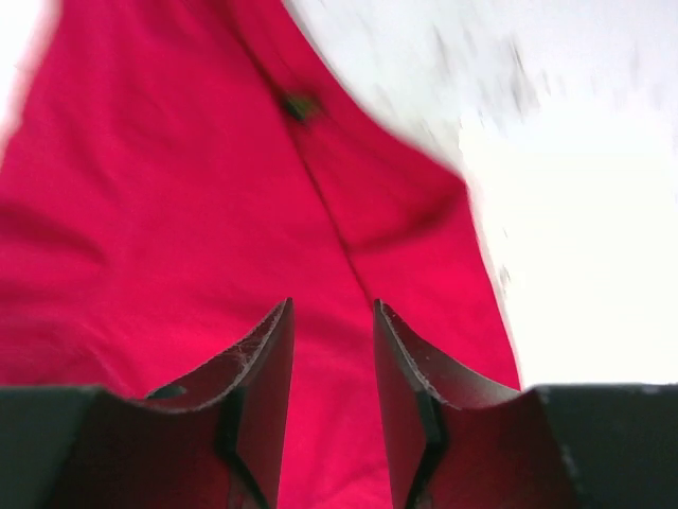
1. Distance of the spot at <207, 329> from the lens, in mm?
Around 235mm.
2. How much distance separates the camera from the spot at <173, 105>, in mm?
Close to 189mm.
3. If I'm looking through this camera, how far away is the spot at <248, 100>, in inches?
The depth is 7.2in.
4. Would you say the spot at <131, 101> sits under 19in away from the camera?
Yes
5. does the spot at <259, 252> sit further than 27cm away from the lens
No
